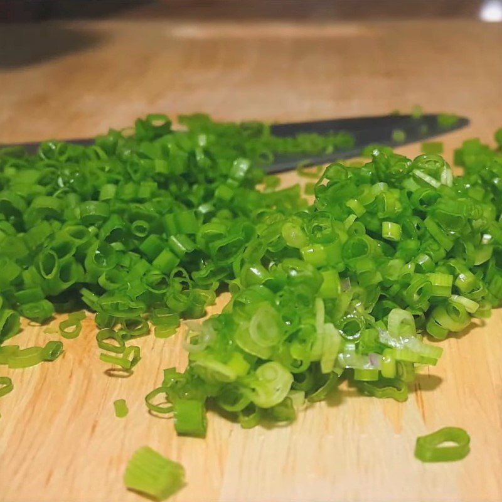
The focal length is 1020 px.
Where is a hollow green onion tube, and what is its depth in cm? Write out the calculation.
Pixel: (443, 452)
Edges: (415, 450), (469, 440)
Apparent span = sqrt((469 - 415)^2 + (450 - 440)^2) = 55 px
True span ≈ 1.1 cm
Distance from the camera = focal length * true span / apparent span = 1020 * 1.1 / 55 = 20.4 cm
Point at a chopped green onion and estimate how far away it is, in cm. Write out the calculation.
Pixel: (153, 474)
Edges: (127, 465), (183, 485)
Apparent span = sqrt((183 - 127)^2 + (485 - 465)^2) = 59 px
True span ≈ 1.1 cm
Distance from the camera = focal length * true span / apparent span = 1020 * 1.1 / 59 = 19.0 cm
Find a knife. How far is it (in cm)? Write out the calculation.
Pixel: (351, 127)
Edges: (28, 152), (467, 123)
Apparent span = sqrt((467 - 28)^2 + (152 - 123)^2) = 440 px
True span ≈ 14.3 cm
Distance from the camera = focal length * true span / apparent span = 1020 * 14.3 / 440 = 33.1 cm
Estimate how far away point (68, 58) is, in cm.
44.5
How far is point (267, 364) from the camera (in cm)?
20.5
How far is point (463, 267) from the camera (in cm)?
23.0
